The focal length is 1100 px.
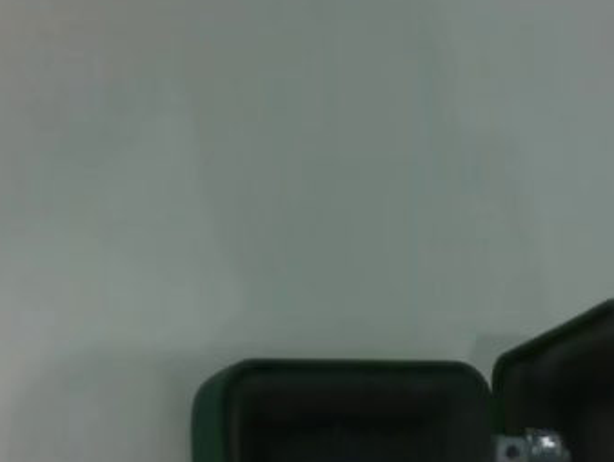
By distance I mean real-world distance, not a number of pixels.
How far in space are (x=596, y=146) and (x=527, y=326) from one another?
60 mm

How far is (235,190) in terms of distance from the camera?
9.47 inches

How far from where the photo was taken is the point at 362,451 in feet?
0.728

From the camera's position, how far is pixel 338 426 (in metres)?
0.221

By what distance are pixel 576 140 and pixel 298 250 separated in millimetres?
93

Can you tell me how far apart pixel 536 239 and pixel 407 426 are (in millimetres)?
73

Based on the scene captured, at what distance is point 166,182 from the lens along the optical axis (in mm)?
234

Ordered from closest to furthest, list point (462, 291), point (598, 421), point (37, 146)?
point (598, 421) < point (37, 146) < point (462, 291)

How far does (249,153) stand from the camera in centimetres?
24.5

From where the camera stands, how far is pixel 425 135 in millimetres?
270

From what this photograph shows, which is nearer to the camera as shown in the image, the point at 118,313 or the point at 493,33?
the point at 118,313

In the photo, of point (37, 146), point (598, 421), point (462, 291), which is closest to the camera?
point (598, 421)

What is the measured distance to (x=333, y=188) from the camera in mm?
253

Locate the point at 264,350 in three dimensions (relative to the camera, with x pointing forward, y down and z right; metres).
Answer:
(0.232, 0.025, -0.009)

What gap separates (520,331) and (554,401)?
0.189 feet

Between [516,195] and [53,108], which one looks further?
[516,195]

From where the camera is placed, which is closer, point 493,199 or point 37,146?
point 37,146

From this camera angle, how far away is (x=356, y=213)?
254 mm

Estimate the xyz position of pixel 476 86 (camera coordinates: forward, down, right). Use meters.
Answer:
(0.283, -0.037, 0.043)

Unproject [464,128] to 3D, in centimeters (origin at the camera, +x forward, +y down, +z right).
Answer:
(27.6, -2.6, 3.9)

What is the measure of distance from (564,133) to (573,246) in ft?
0.103

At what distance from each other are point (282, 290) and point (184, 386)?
0.105 ft

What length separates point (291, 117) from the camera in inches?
9.98
